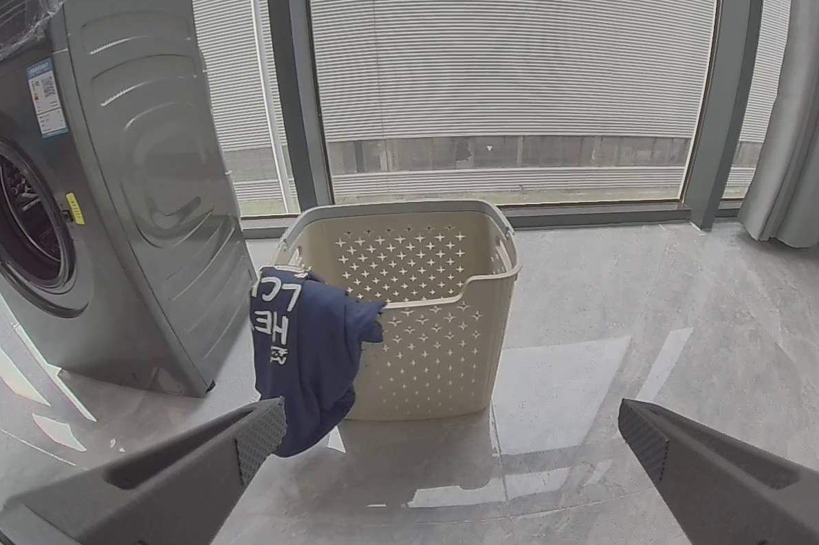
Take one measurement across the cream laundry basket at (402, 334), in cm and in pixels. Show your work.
Actual size ≈ 42.2 cm
Opposite edges: (392, 203), (409, 420)
Size in pixels = √((409 − 392)² + (420 − 203)²) = 218 px
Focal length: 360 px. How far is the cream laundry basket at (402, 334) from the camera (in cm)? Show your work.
Distance from the camera = focal length × actual size / size in pixels = 360 × 42.2 / 218 = 69.7 cm
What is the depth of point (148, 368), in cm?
60.2
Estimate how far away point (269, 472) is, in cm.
53.6
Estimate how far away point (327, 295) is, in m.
0.461
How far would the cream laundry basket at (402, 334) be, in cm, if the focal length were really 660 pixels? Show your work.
Distance from the camera = focal length × actual size / size in pixels = 660 × 42.2 / 218 = 127.8 cm
